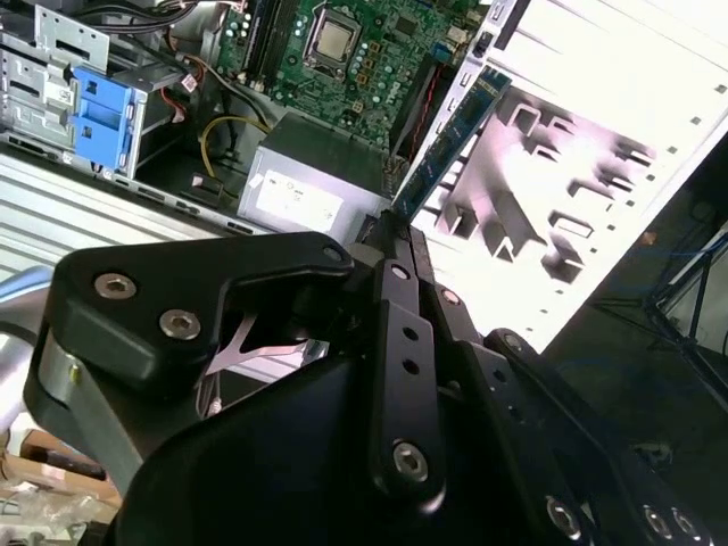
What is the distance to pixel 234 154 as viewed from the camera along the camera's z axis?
23.02 inches

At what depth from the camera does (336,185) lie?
0.44m

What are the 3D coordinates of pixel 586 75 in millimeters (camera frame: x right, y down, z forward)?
(262, -227, 522)

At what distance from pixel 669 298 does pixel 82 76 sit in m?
1.74

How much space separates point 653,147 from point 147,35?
1.987 feet

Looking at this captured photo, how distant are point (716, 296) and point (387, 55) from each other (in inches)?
60.95

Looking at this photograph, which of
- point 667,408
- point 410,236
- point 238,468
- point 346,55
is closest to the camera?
point 238,468

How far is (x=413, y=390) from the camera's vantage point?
0.08 meters

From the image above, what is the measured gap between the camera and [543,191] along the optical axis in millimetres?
591

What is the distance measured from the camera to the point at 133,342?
69 millimetres

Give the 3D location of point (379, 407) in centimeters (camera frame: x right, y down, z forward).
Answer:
(0.3, 2.3, 7.4)

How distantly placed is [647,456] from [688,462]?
218 millimetres

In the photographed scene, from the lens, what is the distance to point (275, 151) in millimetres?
430

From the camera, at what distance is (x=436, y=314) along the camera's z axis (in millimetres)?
121

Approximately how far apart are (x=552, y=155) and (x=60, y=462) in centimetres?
120.8

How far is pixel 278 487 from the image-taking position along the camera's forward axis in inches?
2.42

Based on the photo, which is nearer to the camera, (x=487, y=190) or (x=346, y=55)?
(x=346, y=55)

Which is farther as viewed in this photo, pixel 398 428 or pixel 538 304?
pixel 538 304

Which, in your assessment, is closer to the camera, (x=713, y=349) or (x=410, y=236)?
(x=410, y=236)

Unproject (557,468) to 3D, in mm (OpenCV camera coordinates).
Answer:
(34, 35, 78)

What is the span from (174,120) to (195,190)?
0.10m

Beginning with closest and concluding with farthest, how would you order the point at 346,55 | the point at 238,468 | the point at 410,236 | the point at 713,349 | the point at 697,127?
the point at 238,468 < the point at 410,236 < the point at 346,55 < the point at 697,127 < the point at 713,349

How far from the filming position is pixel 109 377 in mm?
73
